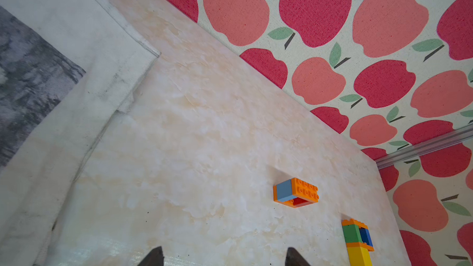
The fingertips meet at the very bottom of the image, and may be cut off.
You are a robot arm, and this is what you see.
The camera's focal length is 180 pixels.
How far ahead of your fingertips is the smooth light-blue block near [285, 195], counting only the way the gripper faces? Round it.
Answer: about 22 centimeters
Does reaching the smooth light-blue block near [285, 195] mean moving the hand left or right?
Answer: right
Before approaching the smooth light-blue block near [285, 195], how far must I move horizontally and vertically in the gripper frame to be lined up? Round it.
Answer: right 12 centimeters, then down 14 centimeters
